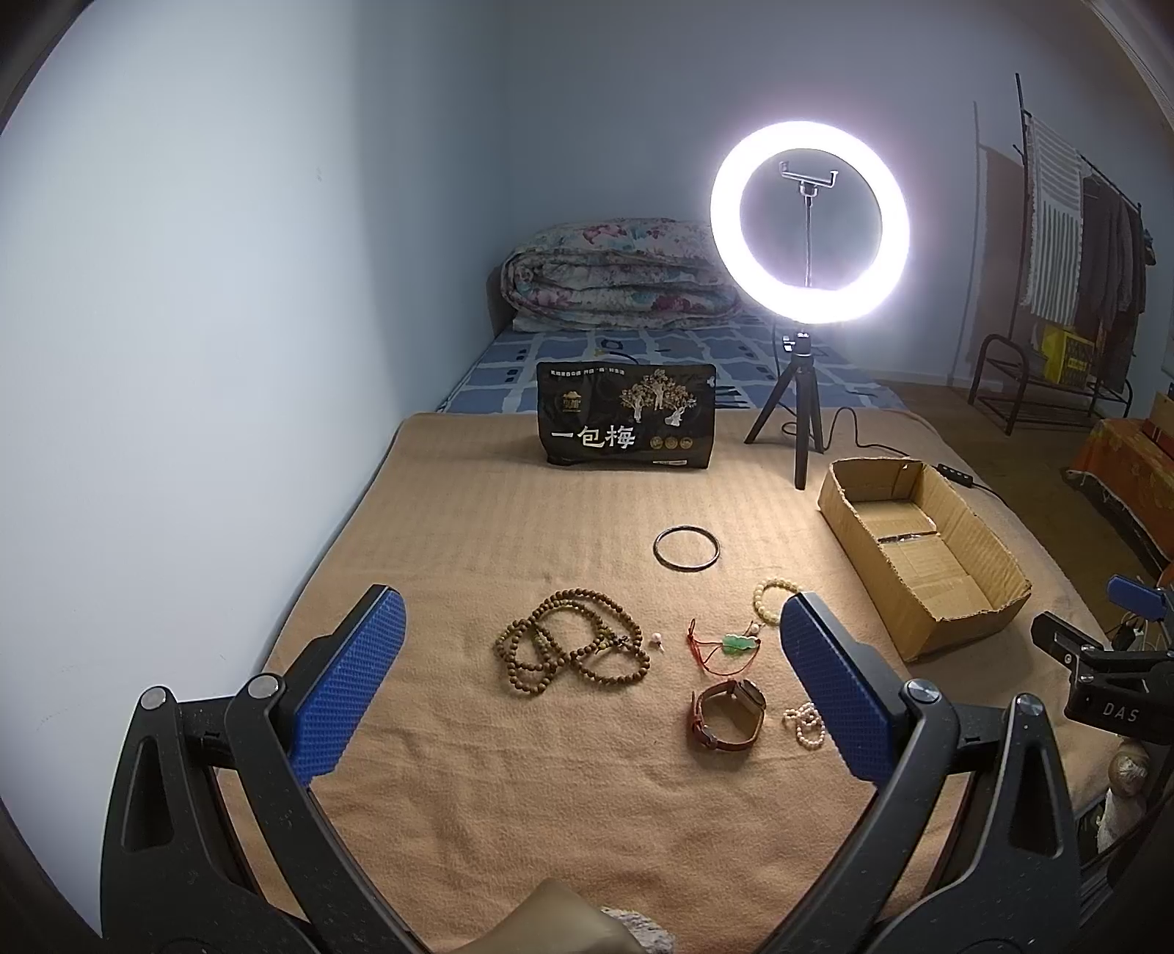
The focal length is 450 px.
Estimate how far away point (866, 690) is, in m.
0.066
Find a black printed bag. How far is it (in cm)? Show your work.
Pixel: (609, 412)
Edge pixels: (537, 412), (714, 415)
Apparent span = sqrt((714 - 537)^2 + (415 - 412)^2) = 177 px
Real span: about 23.6 cm
Distance from the camera = focal length * real span / apparent span = 450 * 23.6 / 177 = 60.0 cm
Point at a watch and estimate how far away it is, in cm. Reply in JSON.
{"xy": [739, 690], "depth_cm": 30.7}
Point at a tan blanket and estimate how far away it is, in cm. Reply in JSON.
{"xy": [462, 793], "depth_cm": 25.2}
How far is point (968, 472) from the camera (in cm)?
57.2
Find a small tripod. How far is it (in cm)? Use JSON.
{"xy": [808, 425], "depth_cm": 56.4}
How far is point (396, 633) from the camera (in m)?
0.102
